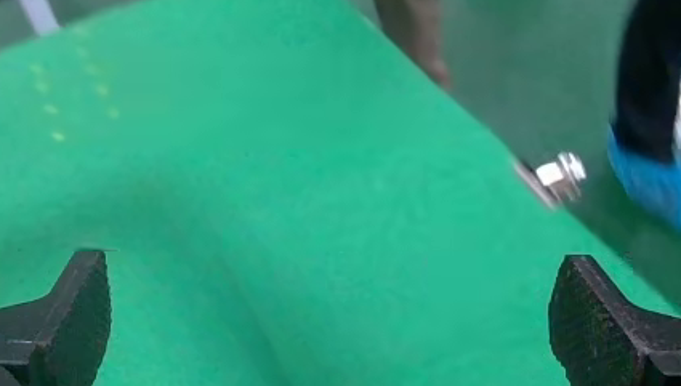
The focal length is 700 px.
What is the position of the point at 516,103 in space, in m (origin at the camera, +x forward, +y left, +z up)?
(1.967, -0.477, 0.243)

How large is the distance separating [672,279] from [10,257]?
1.325 m

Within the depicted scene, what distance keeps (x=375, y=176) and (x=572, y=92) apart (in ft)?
4.374

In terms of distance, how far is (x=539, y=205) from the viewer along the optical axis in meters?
0.734

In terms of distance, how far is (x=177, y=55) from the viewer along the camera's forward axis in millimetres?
1011

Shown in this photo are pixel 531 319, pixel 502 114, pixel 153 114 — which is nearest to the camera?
pixel 531 319

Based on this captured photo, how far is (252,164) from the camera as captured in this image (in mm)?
830

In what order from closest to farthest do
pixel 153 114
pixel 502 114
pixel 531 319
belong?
pixel 531 319
pixel 153 114
pixel 502 114

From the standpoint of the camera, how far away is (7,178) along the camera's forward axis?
2.940 feet

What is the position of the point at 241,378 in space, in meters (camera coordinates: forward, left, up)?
(0.646, 0.094, -0.176)

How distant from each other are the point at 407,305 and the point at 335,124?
0.890 feet

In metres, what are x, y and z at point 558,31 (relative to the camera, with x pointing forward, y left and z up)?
(2.137, -0.637, 0.474)

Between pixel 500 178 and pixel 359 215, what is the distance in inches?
6.12

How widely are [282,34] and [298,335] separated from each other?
0.489 m

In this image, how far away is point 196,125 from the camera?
89.5cm

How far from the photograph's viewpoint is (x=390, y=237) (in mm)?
727

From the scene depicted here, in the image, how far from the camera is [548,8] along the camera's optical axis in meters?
2.214

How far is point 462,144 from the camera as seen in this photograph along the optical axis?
2.631 feet

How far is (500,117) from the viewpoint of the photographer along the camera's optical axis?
1939 millimetres

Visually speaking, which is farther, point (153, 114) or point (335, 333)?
point (153, 114)

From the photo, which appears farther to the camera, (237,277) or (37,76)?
(37,76)

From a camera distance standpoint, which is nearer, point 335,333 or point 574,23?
point 335,333

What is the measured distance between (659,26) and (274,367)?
1.084 m
